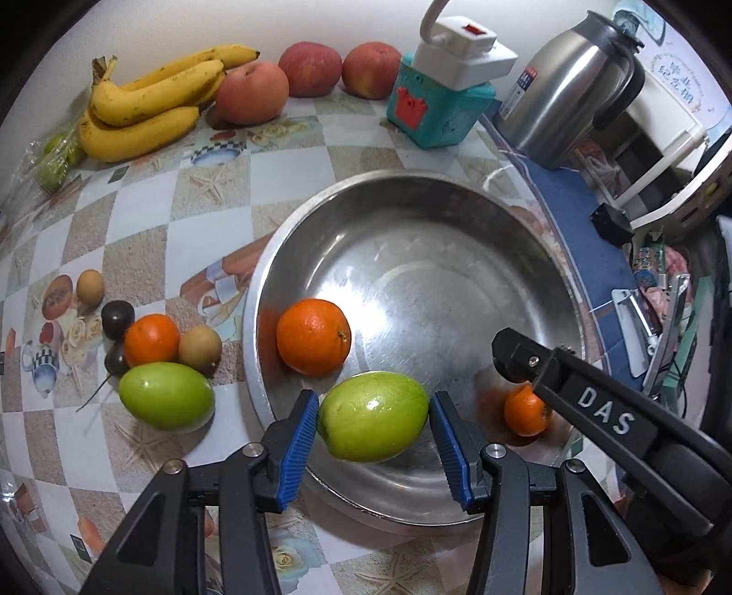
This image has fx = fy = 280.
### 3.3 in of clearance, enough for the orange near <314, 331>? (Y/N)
Y.

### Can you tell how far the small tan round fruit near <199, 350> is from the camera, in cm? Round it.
~13 cm.

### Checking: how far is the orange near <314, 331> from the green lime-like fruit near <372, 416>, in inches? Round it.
~2 in.

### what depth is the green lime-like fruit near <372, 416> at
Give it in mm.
~99 mm.

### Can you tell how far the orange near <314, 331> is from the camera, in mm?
~131 mm.

